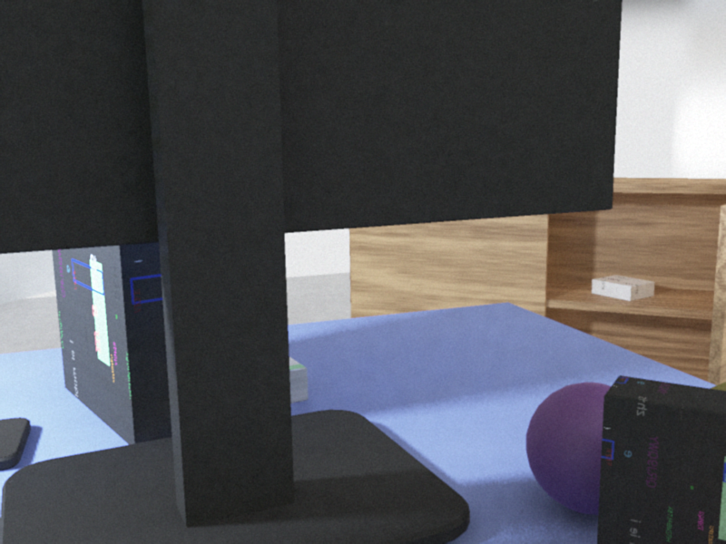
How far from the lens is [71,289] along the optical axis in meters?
0.533

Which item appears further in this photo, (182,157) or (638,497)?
(182,157)

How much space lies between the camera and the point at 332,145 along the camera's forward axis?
380 mm

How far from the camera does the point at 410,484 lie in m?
0.393

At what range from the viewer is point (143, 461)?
0.426 m

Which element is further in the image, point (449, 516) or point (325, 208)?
point (325, 208)

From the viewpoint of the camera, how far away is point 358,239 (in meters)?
1.439

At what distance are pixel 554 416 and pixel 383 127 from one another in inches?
6.84

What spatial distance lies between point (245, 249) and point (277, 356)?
0.056m

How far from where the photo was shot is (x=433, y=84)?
1.309 feet

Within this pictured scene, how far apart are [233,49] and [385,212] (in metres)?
0.121

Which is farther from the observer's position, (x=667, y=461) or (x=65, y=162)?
(x=65, y=162)

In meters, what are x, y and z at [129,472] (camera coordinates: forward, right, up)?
(0.412, -0.131, -0.113)

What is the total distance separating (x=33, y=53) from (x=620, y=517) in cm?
31.8

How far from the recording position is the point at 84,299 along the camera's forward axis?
0.509 metres

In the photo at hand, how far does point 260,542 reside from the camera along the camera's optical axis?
339 mm

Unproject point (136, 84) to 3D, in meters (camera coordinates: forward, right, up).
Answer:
(0.336, -0.104, 0.086)

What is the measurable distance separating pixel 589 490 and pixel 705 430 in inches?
3.44

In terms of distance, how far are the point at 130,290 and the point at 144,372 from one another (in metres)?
0.053

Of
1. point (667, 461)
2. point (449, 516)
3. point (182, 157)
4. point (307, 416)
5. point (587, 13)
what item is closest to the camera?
point (667, 461)

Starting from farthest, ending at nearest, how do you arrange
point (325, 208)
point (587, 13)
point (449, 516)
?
point (587, 13) > point (325, 208) > point (449, 516)

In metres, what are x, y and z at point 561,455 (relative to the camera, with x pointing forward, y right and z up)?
(0.356, 0.096, -0.089)

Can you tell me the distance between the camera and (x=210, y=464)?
353 millimetres
